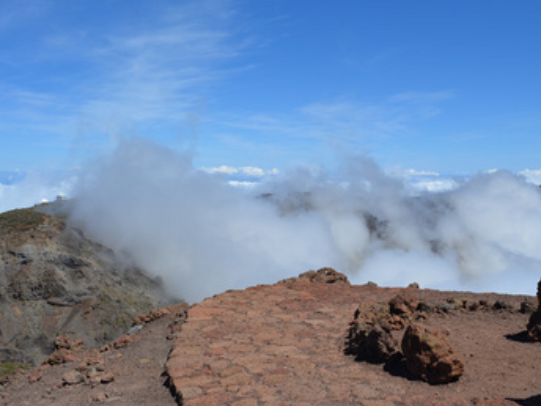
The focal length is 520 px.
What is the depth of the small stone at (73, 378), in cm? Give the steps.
Opposite edges: (62, 382), (84, 375)
Physical size ≈ 29.3 cm
Size in the image = √((84 - 62)² + (382 - 375)²) = 23 px
Distance from the camera = focal length × physical size / size in the image = 520 × 29.3 / 23 = 662.4 cm
